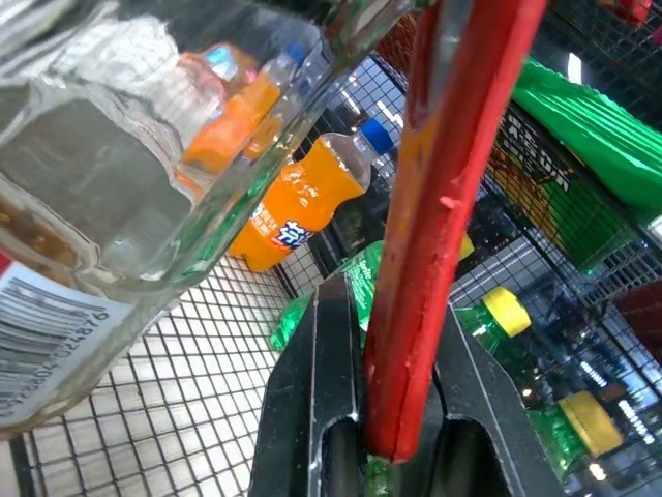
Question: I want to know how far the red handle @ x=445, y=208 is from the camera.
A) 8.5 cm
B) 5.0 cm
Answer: B) 5.0 cm

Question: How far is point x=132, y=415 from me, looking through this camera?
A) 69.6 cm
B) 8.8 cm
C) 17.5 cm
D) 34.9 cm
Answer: C) 17.5 cm

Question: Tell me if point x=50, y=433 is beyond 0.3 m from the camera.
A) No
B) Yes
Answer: A) No

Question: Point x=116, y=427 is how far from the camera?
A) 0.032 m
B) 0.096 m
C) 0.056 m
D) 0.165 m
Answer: D) 0.165 m

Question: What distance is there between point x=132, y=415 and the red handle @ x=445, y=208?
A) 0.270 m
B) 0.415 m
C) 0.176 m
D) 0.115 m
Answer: C) 0.176 m

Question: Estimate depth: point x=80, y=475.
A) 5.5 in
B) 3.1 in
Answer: A) 5.5 in

